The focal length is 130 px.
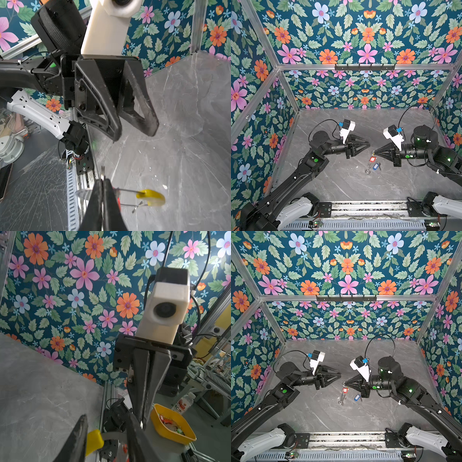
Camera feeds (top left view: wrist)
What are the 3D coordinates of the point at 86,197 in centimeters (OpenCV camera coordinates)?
(-1.7, 4.4, 7.3)

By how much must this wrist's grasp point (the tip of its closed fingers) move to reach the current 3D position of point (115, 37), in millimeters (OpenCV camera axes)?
(11, -131, 50)

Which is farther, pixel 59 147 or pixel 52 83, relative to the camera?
pixel 59 147

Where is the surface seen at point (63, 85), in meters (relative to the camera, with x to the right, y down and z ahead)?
(-0.065, -0.036, 0.155)

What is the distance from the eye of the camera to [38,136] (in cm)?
69.8

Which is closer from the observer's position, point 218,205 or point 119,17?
point 119,17

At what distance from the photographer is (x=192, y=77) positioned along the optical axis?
652 mm

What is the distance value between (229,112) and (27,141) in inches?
36.69

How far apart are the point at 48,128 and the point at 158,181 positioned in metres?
0.388

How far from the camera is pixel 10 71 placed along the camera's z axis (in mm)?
243

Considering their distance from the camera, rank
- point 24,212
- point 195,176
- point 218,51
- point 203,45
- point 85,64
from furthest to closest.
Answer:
point 203,45, point 218,51, point 24,212, point 195,176, point 85,64

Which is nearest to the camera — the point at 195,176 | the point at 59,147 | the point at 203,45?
the point at 195,176

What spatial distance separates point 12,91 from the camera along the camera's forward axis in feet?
1.172

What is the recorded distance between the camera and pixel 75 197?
1.461 feet

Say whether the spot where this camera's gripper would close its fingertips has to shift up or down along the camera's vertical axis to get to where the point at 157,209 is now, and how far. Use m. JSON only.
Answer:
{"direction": "down", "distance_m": 0.192}

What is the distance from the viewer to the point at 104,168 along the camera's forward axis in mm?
485

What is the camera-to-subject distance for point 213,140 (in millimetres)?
452

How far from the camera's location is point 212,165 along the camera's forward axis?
0.409 metres

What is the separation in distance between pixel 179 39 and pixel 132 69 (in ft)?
2.588

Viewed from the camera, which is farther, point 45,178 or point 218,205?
point 45,178

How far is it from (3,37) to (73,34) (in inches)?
20.86

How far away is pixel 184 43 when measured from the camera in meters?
0.787

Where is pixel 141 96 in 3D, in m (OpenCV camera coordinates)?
(0.023, -0.017, 0.123)

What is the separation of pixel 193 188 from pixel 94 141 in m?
0.371

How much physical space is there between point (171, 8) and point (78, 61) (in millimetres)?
744

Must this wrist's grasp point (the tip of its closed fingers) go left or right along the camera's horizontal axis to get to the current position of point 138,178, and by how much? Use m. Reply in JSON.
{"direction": "right", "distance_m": 0.082}

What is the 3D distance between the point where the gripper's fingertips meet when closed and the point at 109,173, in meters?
0.405
